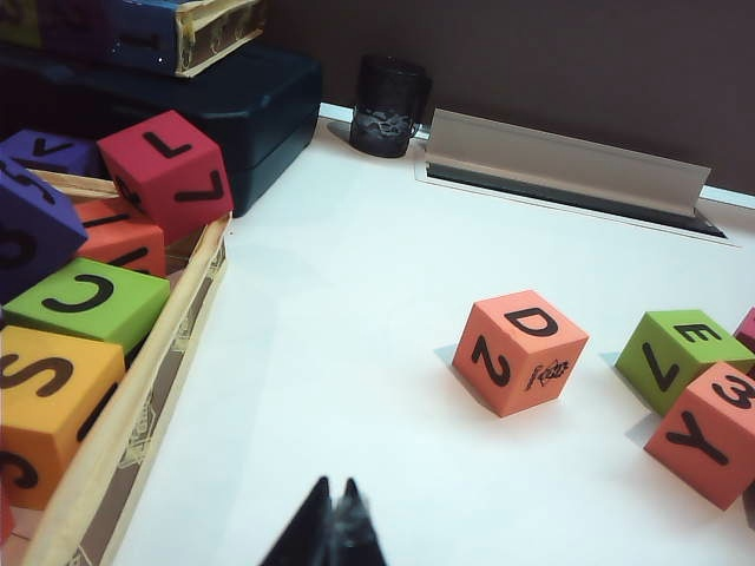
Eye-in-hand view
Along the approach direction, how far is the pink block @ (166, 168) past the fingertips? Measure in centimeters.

Roughly 23.2cm ahead of the tips.

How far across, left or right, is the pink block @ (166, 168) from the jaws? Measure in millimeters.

118mm to the left.

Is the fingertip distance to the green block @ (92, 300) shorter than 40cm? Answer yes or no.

yes

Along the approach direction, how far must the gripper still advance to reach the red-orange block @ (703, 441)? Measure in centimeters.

That'd be 15.1cm.

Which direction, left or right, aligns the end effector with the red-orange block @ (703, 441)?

I'd say right.

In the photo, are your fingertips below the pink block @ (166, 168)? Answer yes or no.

Yes.

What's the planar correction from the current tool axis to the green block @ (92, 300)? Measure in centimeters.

Move the gripper 13.0cm to the left and 4.9cm down.

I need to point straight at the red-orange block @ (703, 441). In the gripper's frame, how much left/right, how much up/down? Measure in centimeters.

Go 17.9cm to the right and 13.7cm down.

